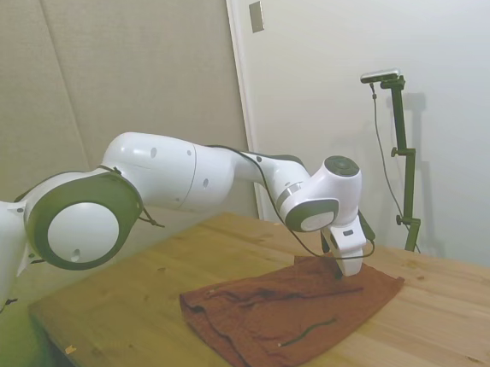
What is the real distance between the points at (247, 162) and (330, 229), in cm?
23.1
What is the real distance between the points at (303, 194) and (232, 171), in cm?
17.0
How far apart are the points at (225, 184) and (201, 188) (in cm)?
4.0
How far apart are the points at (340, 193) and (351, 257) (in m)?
0.157
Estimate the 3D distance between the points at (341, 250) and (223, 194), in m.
0.309
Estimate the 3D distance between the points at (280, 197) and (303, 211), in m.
0.063
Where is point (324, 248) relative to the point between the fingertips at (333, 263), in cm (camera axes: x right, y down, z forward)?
-2.0, -3.4, 1.7
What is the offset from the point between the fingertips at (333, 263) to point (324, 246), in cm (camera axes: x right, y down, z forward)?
-2.1, -4.3, 0.9
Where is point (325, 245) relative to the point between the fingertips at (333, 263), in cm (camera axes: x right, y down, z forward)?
-1.9, -4.5, 0.8
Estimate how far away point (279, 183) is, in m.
0.679
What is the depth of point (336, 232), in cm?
70.8
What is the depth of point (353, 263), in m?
0.715
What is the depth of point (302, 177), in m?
0.677
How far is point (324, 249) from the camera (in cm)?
90.1
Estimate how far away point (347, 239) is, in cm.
70.0
